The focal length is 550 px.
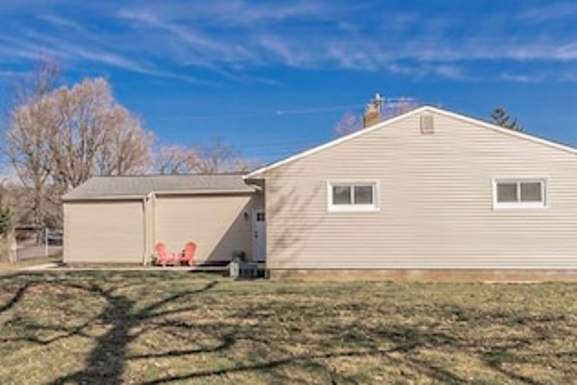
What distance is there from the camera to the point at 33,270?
16232 mm

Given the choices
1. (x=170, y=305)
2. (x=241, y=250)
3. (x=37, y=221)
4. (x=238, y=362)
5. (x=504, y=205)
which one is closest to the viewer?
(x=238, y=362)

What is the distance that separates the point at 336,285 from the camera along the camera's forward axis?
492 inches

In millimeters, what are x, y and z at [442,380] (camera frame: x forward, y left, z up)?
(5696, -1492, -1867)

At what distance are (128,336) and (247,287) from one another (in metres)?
5.26

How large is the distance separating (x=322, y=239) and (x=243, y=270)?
314cm

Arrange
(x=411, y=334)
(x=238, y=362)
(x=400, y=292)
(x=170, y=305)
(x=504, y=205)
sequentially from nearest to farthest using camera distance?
(x=238, y=362)
(x=411, y=334)
(x=170, y=305)
(x=400, y=292)
(x=504, y=205)

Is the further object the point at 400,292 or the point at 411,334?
the point at 400,292

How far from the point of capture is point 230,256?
18974 mm

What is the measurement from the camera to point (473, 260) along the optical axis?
13.5 metres

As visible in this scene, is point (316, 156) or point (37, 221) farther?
point (37, 221)

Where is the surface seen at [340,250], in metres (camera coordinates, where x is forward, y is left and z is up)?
(13.69, -1.20, -1.43)

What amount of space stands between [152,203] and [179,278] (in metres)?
5.72

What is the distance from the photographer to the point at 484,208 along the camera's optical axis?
44.6ft

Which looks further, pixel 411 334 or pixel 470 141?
pixel 470 141

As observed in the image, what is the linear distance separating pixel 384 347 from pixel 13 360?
4343 millimetres

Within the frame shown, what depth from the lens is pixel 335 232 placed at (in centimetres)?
1374

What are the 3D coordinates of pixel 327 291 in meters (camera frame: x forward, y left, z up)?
(11.52, -0.75, -2.03)

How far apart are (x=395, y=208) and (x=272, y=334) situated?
6.97m

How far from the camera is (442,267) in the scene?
532 inches

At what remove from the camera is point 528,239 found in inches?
532

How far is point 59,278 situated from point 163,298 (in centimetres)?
443

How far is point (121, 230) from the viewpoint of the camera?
62.0 ft
